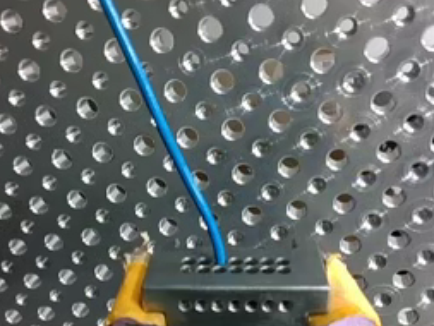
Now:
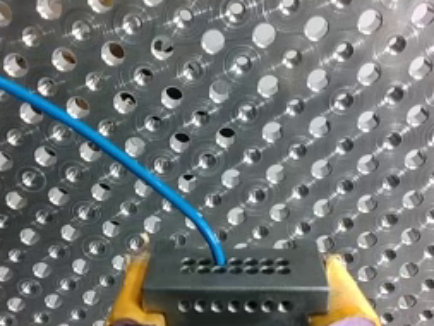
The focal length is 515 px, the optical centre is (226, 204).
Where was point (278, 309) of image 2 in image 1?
moved
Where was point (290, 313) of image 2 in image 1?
moved
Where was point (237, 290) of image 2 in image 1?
moved
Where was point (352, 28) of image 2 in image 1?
out of view
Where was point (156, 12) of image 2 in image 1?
out of view
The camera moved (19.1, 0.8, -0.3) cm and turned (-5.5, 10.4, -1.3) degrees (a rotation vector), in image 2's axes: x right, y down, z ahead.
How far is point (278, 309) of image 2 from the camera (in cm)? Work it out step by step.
Same point in image 1: it moved, so can't triangulate
Depth by eye ≈ 11.6 cm
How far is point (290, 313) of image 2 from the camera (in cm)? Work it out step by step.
Same point in image 1: it moved, so can't triangulate
Depth by eye ≈ 11.7 cm
